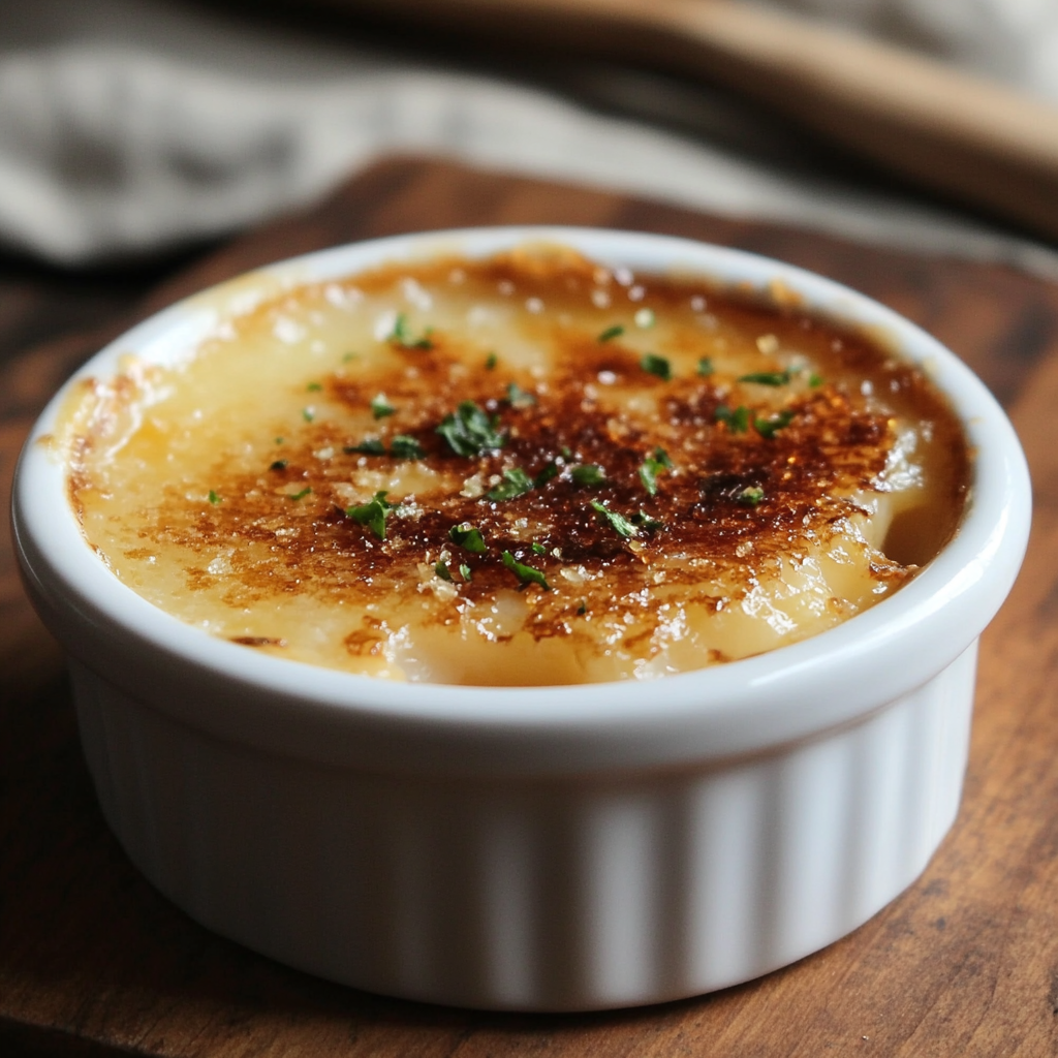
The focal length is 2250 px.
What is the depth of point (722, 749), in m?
0.204
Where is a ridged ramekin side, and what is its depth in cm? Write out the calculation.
Location: (536, 852)
Edge pixels: (130, 852), (930, 852)
Span in the image = 930 - 130 = 800 px
Real span ≈ 7.7 cm
Distance from the camera = focal length * real span / span in the image = 2250 * 7.7 / 800 = 21.7 cm
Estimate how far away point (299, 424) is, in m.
0.253
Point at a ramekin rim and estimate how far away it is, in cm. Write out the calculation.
Location: (599, 701)
Edge pixels: (21, 560), (1021, 523)
Span in the image = sqrt((1021 - 21)^2 + (560 - 523)^2) = 1001 px
Real span ≈ 9.4 cm
Distance from the camera = focal length * real span / span in the image = 2250 * 9.4 / 1001 = 21.1 cm
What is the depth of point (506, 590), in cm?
22.1
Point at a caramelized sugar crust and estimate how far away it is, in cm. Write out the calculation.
Location: (559, 414)
Edge pixels: (76, 503), (965, 446)
Span in the image = sqrt((965 - 76)^2 + (503 - 446)^2) = 891 px
Real span ≈ 9.5 cm
Distance from the camera = focal length * real span / span in the image = 2250 * 9.5 / 891 = 24.0 cm
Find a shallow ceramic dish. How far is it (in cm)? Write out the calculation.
Location: (532, 769)
Edge pixels: (88, 754), (962, 733)
Span in the image = sqrt((962 - 88)^2 + (754 - 733)^2) = 874 px
Real span ≈ 8.4 cm
Distance from the camera = focal length * real span / span in the image = 2250 * 8.4 / 874 = 21.6 cm
